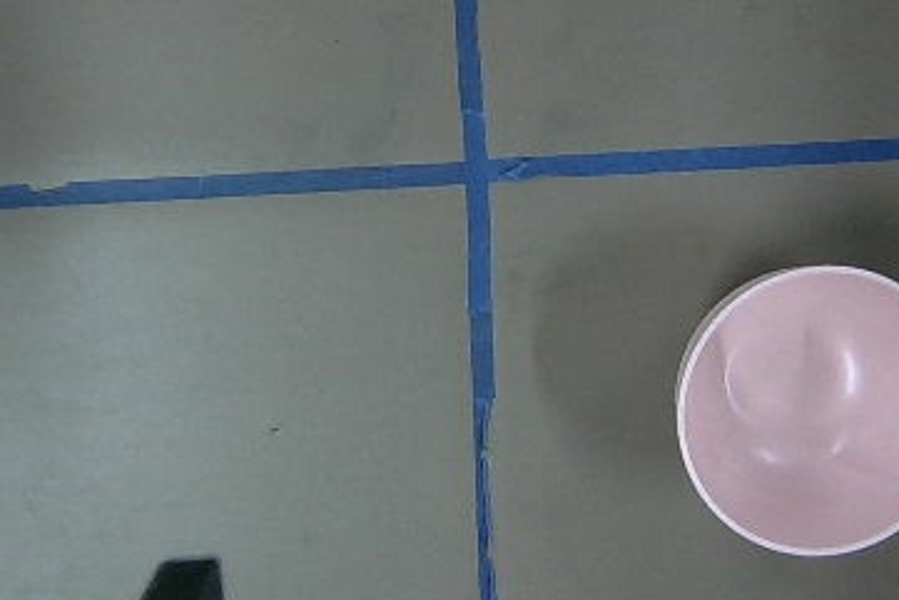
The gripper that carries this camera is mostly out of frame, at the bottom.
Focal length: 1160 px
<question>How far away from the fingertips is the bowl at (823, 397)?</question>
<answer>The bowl at (823, 397) sits 385 mm from the gripper's fingertips.</answer>
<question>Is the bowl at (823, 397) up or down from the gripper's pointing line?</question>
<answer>To aim directly at the bowl at (823, 397), the end effector must shift, in its own frame, down.</answer>
